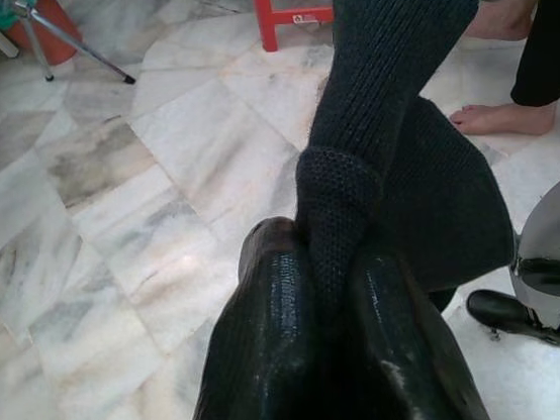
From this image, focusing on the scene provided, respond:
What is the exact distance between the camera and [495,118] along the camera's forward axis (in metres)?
0.947

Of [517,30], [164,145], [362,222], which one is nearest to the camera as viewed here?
[362,222]

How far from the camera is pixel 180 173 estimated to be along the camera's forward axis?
44.63 inches

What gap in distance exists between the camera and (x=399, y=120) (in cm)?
7.4

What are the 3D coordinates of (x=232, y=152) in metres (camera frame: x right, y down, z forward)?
(-0.128, -0.157, 1.118)

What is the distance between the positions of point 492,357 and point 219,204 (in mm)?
693

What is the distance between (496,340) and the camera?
2.507 ft

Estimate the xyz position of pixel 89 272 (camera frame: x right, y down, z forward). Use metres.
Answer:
(-0.496, 0.162, 1.069)

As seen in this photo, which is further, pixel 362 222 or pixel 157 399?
pixel 157 399

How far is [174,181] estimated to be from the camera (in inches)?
44.40

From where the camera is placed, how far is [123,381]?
0.911m

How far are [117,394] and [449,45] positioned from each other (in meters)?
1.009

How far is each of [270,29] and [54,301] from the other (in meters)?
0.966

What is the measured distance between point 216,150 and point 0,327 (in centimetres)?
72.9

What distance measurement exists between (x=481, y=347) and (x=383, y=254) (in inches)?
32.65

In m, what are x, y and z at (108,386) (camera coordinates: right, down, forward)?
(-0.383, 0.394, 0.914)

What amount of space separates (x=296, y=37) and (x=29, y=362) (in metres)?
1.155

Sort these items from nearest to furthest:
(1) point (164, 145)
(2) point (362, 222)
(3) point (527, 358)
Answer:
1. (2) point (362, 222)
2. (3) point (527, 358)
3. (1) point (164, 145)

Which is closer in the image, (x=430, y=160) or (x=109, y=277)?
(x=430, y=160)

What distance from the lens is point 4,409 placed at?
0.960 metres

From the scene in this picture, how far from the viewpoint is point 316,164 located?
69mm

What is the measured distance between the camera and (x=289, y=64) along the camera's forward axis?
1.221m
